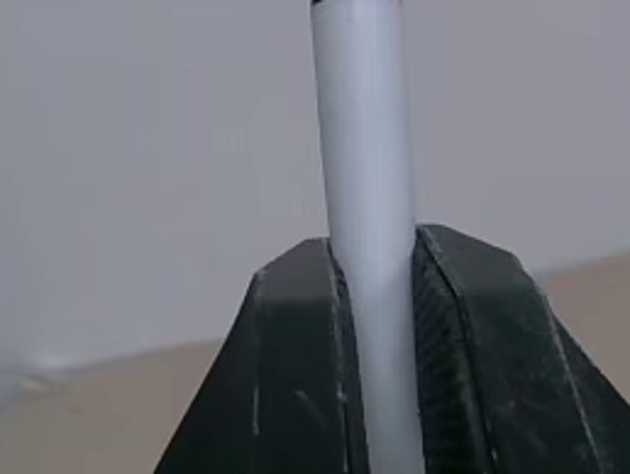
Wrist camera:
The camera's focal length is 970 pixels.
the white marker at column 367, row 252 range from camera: 9.1 cm
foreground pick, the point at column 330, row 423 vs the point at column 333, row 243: the point at column 330, row 423
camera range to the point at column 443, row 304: 7.7 cm
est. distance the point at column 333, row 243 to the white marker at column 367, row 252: 0.5 cm
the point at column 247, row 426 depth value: 6.7 cm
